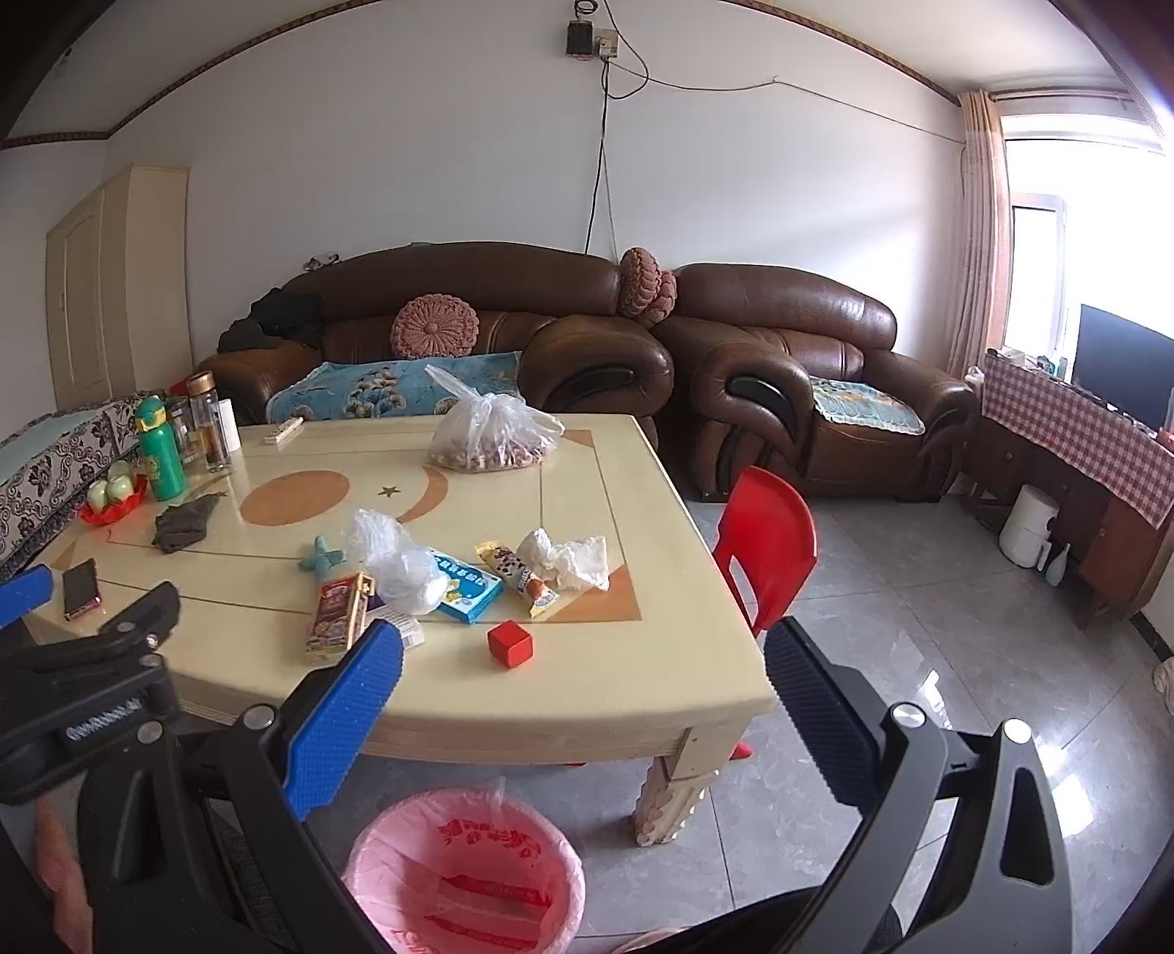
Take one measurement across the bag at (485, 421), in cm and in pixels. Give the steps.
Actual span ~ 14.1 cm
Edges: (468, 471), (496, 394)
Apparent span = sqrt((496 - 468)**2 + (471 - 394)**2) = 82 px
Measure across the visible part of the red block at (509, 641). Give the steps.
Actual span ~ 4.1 cm
Edges: (498, 624), (522, 662)
Apparent span = sqrt((522 - 498)**2 + (662 - 624)**2) = 45 px
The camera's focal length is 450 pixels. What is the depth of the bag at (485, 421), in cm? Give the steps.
Depth = focal length * actual span / apparent span = 450 * 14.1 / 82 = 77.4 cm
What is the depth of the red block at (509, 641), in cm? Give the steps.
Depth = focal length * actual span / apparent span = 450 * 4.1 / 45 = 41.0 cm
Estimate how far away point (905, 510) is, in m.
1.673
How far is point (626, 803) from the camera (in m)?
0.665
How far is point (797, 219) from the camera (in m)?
1.922
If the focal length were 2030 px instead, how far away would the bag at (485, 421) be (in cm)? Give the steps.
Depth = focal length * actual span / apparent span = 2030 * 14.1 / 82 = 349.1 cm
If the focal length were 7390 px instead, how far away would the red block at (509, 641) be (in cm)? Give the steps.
Depth = focal length * actual span / apparent span = 7390 * 4.1 / 45 = 673.3 cm
